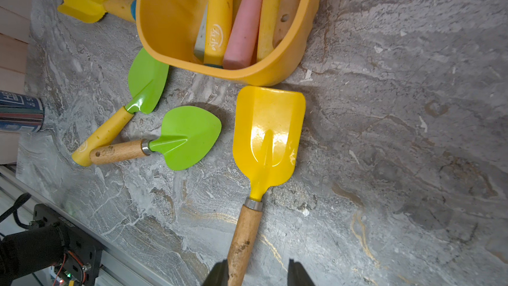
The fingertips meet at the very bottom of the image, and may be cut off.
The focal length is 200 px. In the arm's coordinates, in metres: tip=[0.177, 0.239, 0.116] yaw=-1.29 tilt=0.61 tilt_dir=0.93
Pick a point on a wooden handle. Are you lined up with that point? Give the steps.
Wooden handle: pixel (250, 217)
Where the gripper would land if it went straight down: (303, 217)
Gap right in the picture ≈ -0.047 m
Gap up in the picture ≈ 0.000 m
Picture right, in the arm's axes = (cos(yaw), sin(yaw)) = (cos(-1.29), sin(-1.29)) = (0.277, -0.961)
Picture up, in the arm's axes = (-sin(yaw), cos(yaw)) = (0.961, 0.277)
Move = gap right * picture right + gap up * picture up = -0.047 * (0.277, -0.961) + 0.000 * (0.961, 0.277) = (-0.013, 0.045) m
Target = tip + move = (0.177, 0.239) + (-0.013, 0.045) = (0.164, 0.284) m
Length of the move = sqrt((-0.013)^2 + 0.045^2) = 0.047 m
Lined up (within 0.02 m)? 0.047 >= 0.02, so no
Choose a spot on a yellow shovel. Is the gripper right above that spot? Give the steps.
Yellow shovel: pixel (269, 110)
Where the gripper would land if it went straight down: (303, 217)
Gap right in the picture ≈ -0.028 m
Gap up in the picture ≈ 0.097 m
Picture right, in the arm's axes = (cos(yaw), sin(yaw)) = (cos(-1.29), sin(-1.29)) = (0.277, -0.961)
Picture up, in the arm's axes = (-sin(yaw), cos(yaw)) = (0.961, 0.277)
Move = gap right * picture right + gap up * picture up = -0.028 * (0.277, -0.961) + 0.097 * (0.961, 0.277) = (0.085, 0.054) m
Target = tip + move = (0.177, 0.239) + (0.085, 0.054) = (0.262, 0.293) m
Length of the move = sqrt(0.085^2 + 0.054^2) = 0.101 m
Lined up (within 0.02 m)? 0.101 >= 0.02, so no
